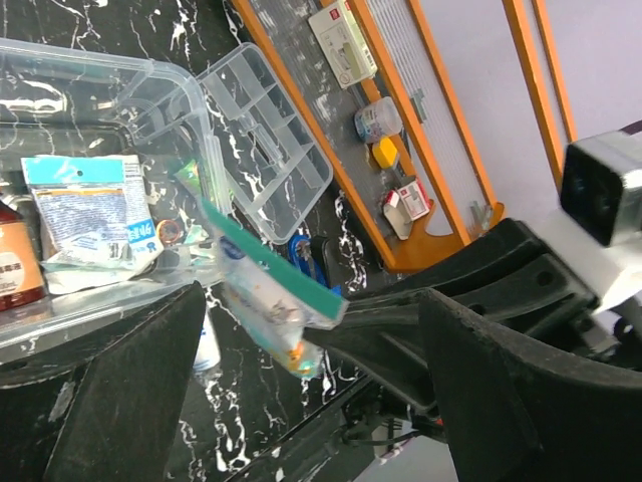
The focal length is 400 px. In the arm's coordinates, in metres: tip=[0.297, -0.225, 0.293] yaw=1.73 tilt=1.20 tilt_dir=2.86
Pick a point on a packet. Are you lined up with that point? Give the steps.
Packet: at (273, 298)
Where the gripper would land, going straight down: (100, 293)
Offset right in the image ~ 0.014 m
Offset up in the image ~ -0.002 m
Image right, in the arm's axes = (cos(yaw), sin(yaw)) = (cos(1.73), sin(1.73)) = (-0.159, 0.987)
Image up, in the arm's axes = (-sin(yaw), cos(yaw)) = (-0.987, -0.159)
Move = offset right * image right + offset up * image up = 0.014 * (-0.159, 0.987) + (-0.002) * (-0.987, -0.159) = (0.000, 0.014) m
New position = tip + move = (0.297, -0.225) + (0.000, 0.014) = (0.297, -0.211) m
Distance to move = sqrt(0.000**2 + 0.014**2) = 0.014 m
Lined up (within 0.02 m)? 0.014 < 0.02, so yes
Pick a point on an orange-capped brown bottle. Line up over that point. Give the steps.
Orange-capped brown bottle: at (21, 278)
Where the gripper would land, going straight down: (100, 293)
Offset right in the image ~ -0.046 m
Offset up in the image ~ 0.009 m
Image right, in the arm's axes = (cos(yaw), sin(yaw)) = (cos(1.73), sin(1.73)) = (-0.159, 0.987)
Image up, in the arm's axes = (-sin(yaw), cos(yaw)) = (-0.987, -0.159)
Move = offset right * image right + offset up * image up = -0.046 * (-0.159, 0.987) + 0.009 * (-0.987, -0.159) = (-0.002, -0.047) m
New position = tip + move = (0.297, -0.225) + (-0.002, -0.047) = (0.295, -0.272) m
Distance to move = sqrt((-0.002)**2 + (-0.047)**2) = 0.047 m
Already lined up (within 0.02 m)? 0.047 >= 0.02, so no
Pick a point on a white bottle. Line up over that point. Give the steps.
White bottle: at (208, 353)
Where the gripper would land, going straight down: (100, 293)
Offset right in the image ~ 0.115 m
Offset up in the image ~ -0.058 m
Image right, in the arm's axes = (cos(yaw), sin(yaw)) = (cos(1.73), sin(1.73)) = (-0.159, 0.987)
Image up, in the arm's axes = (-sin(yaw), cos(yaw)) = (-0.987, -0.159)
Move = offset right * image right + offset up * image up = 0.115 * (-0.159, 0.987) + (-0.058) * (-0.987, -0.159) = (0.039, 0.123) m
New position = tip + move = (0.297, -0.225) + (0.039, 0.123) = (0.336, -0.102) m
Distance to move = sqrt(0.039**2 + 0.123**2) = 0.129 m
Already lined up (within 0.02 m)? 0.129 >= 0.02, so no
